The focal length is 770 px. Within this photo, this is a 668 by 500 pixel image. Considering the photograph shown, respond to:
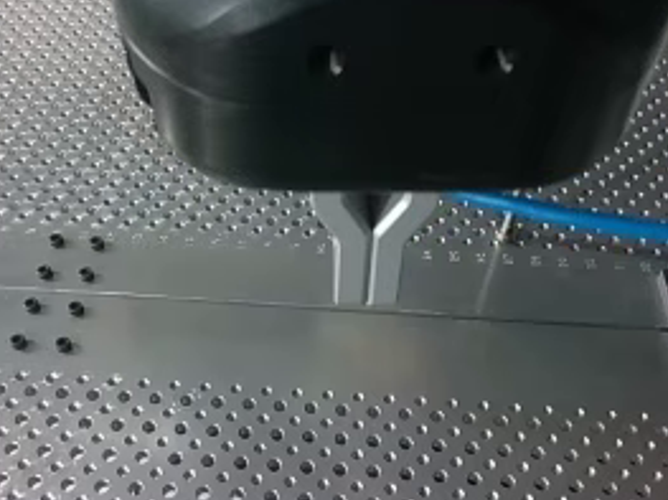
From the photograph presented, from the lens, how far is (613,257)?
58.5cm

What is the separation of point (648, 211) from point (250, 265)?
0.315 meters

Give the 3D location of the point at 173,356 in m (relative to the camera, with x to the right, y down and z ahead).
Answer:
(-0.107, 0.071, 0.512)

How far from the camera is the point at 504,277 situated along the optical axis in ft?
1.863

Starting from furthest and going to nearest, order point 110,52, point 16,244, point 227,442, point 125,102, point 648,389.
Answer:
1. point 110,52
2. point 125,102
3. point 16,244
4. point 648,389
5. point 227,442

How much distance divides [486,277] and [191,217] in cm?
22.8

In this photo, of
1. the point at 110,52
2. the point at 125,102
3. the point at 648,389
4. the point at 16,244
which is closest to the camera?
the point at 648,389

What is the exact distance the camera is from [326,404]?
494 millimetres

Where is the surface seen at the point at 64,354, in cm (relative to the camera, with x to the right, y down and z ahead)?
(-17.9, 6.9, 50.9)

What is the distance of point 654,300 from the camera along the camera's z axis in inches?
22.07

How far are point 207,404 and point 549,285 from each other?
10.21 inches

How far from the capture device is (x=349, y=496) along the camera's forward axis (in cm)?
45.5

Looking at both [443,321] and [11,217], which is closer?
[443,321]

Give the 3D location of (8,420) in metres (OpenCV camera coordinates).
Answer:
(-0.203, 0.106, 0.477)

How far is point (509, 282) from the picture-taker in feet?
1.855

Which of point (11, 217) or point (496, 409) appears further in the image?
point (11, 217)

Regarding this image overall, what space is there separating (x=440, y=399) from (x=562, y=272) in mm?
147

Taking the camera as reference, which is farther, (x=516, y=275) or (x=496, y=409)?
(x=516, y=275)

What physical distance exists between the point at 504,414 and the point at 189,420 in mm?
199

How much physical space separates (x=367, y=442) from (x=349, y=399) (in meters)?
0.030

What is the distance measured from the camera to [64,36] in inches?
29.07

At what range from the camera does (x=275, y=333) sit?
20.77 inches

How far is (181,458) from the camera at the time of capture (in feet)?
1.539
